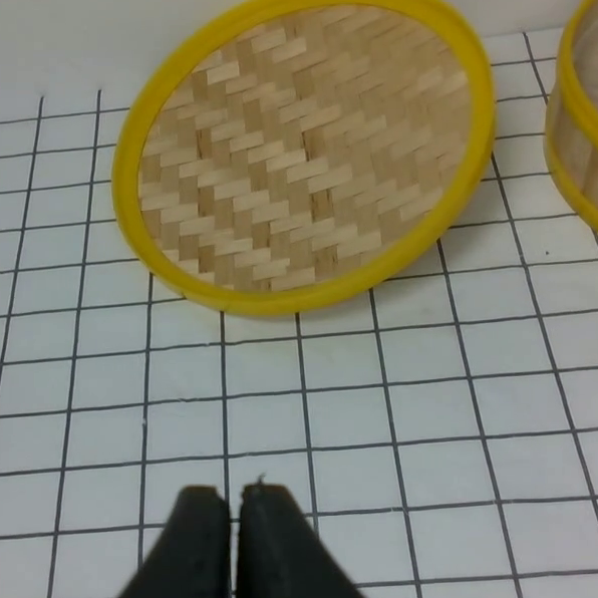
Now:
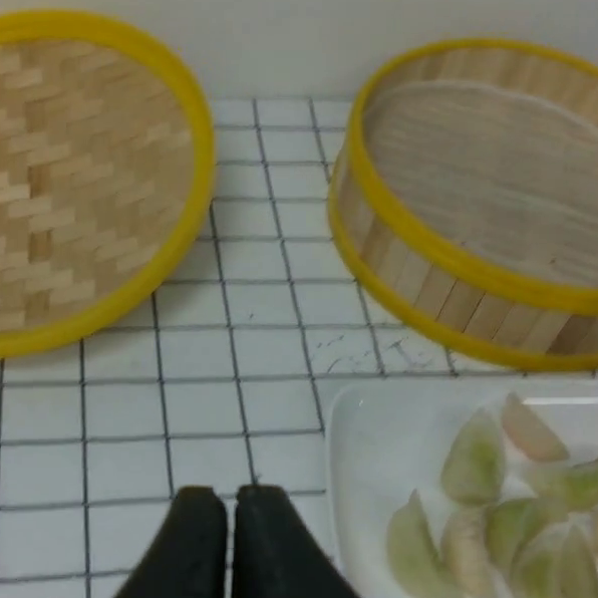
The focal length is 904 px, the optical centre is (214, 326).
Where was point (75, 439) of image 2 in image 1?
[377, 384]
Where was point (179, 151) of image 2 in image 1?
[453, 93]
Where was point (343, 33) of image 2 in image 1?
out of view
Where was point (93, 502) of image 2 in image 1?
[401, 441]
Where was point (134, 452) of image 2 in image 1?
[437, 393]
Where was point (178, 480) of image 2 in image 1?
[485, 417]
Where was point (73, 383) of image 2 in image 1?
[368, 331]
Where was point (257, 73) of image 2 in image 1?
[522, 8]
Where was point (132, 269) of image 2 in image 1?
[418, 214]
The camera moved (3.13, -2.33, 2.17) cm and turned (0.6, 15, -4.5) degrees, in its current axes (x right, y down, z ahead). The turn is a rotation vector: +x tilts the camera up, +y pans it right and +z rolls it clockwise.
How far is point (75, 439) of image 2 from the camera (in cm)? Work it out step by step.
Match in image 1: (377, 384)
Lens distortion: small
Corrected for the turn = (377, 384) rotated by (-0.6, -15, 4.5) degrees = (133, 396)
Disparity in x = 133 - 75 = 58 px
Pixels from centre = 133 - 214 = -81 px
Depth = (focal length * move right - pixels from centre * move ahead) / disparity = (904 * 3.13 - (-81) * 2.17) / 58 = (2829.52 - (-175.77)) / 58 = 3005.29 / 58 = 51.8 cm
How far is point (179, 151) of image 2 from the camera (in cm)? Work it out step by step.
Match in image 1: (453, 93)
Lens distortion: small
Corrected for the turn = (453, 93) rotated by (-0.6, -15, 4.5) degrees = (227, 121)
Disparity in x = 227 - 179 = 48 px
Pixels from centre = 227 - 214 = 13 px
Depth = (focal length * move right - pixels from centre * move ahead) / disparity = (904 * 3.13 - 13 * 2.17) / 48 = (2829.52 - 28.21) / 48 = 2801.31 / 48 = 58.4 cm
